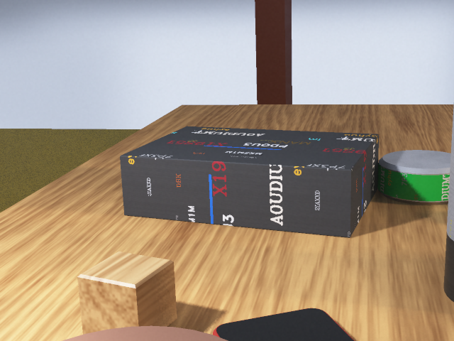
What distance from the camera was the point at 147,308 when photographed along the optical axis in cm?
36.7

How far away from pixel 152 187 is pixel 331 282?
0.674 ft

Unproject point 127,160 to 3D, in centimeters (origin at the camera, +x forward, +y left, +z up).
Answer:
(58.5, 9.1, 0.9)

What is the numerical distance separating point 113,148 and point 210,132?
249 millimetres

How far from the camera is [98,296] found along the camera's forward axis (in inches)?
14.49

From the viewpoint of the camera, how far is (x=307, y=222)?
536 millimetres

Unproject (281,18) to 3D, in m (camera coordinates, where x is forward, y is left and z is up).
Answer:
(2.810, -0.237, 0.663)

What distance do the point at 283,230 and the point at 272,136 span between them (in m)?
0.131

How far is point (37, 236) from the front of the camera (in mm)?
555

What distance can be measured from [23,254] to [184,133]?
8.96 inches

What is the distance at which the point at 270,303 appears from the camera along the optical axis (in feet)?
1.369

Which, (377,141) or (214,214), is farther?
(377,141)

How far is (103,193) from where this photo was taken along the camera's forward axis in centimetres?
67.5

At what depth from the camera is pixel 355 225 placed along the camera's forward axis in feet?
1.794

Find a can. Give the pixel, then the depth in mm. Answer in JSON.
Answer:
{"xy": [415, 177], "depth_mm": 595}

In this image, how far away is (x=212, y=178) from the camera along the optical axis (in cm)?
55.8

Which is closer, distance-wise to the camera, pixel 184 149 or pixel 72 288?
pixel 72 288

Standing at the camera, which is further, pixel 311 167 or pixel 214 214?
pixel 214 214
